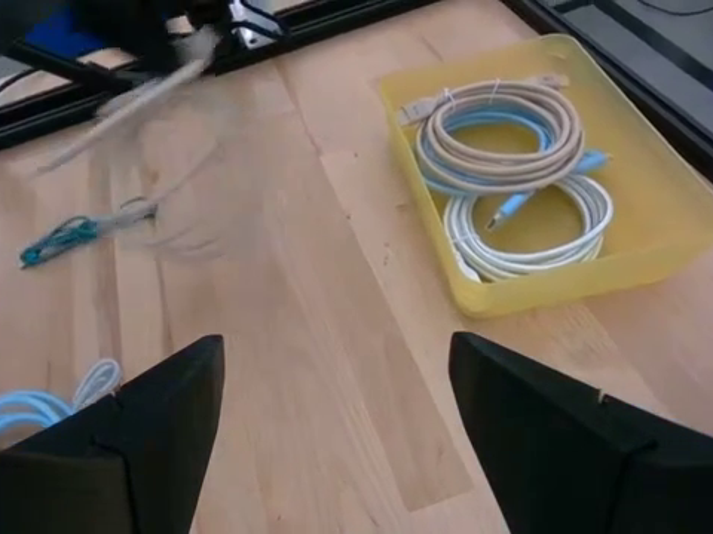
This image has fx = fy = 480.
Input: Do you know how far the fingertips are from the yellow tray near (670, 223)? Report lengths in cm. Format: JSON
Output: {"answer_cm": 40.4}
